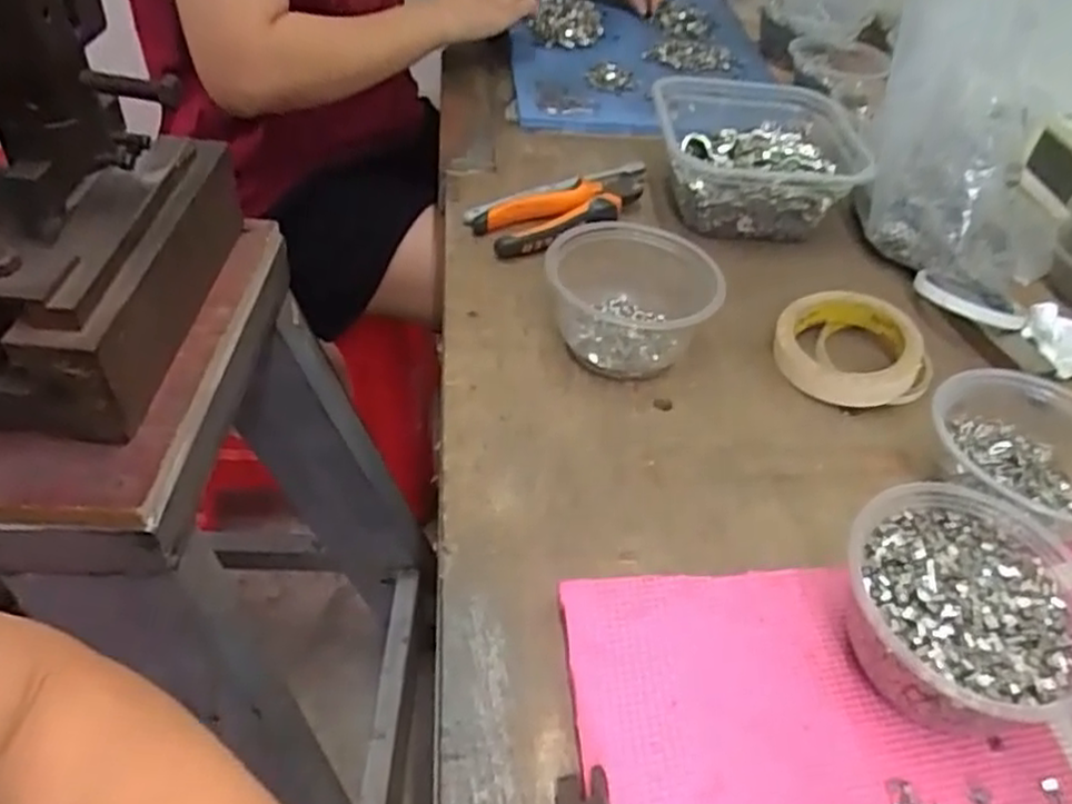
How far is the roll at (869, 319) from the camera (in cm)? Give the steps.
Edge pixels: (773, 353), (927, 354)
Actual size ≈ 11.0 cm
Size in the image = √((927 − 773)² + (354 − 353)²) = 154 px
Focal length ≈ 810 px
Depth = focal length × actual size ÷ size in the image = 810 × 11.0 ÷ 154 = 57.9 cm
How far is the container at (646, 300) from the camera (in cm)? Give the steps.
Edge pixels: (549, 291), (726, 291)
Actual size ≈ 12.1 cm
Size in the image = 726 − 549 = 177 px
Depth = focal length × actual size ÷ size in the image = 810 × 12.1 ÷ 177 = 55.4 cm
